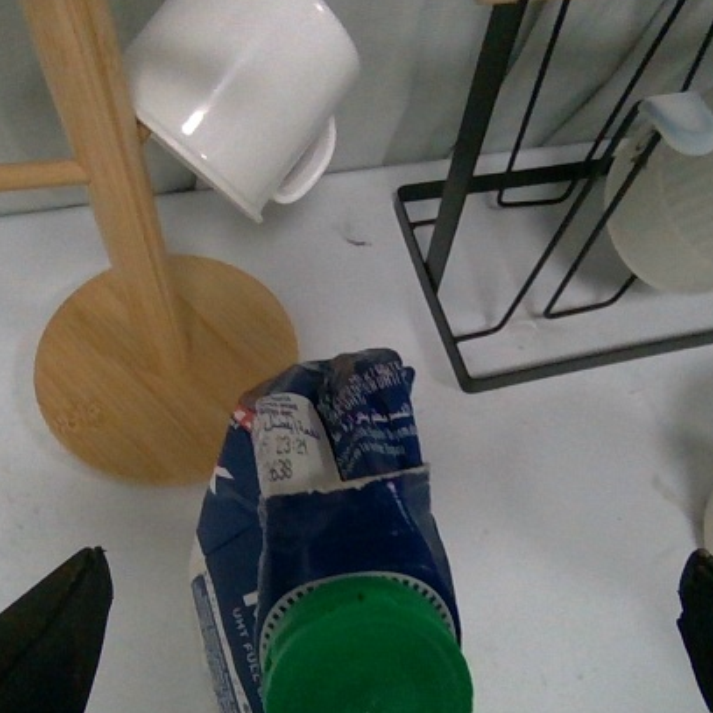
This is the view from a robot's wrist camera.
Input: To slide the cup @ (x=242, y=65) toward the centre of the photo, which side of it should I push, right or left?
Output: left
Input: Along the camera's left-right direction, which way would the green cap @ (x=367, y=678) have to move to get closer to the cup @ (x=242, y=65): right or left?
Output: left
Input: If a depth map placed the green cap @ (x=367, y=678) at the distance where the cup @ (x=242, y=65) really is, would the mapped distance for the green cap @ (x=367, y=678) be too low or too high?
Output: too high
